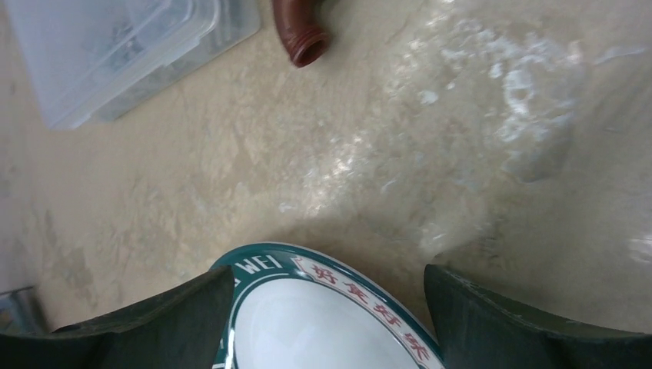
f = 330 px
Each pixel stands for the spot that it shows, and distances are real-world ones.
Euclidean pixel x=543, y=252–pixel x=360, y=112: 9.4 centimeters
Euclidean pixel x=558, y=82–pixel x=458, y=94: 3.3 centimeters
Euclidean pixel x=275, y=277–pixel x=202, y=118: 11.6 centimeters
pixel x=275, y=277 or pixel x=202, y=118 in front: pixel x=275, y=277
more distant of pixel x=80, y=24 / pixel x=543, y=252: pixel x=80, y=24
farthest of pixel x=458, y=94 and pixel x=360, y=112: pixel x=360, y=112
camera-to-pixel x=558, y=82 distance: 11.2 centimeters
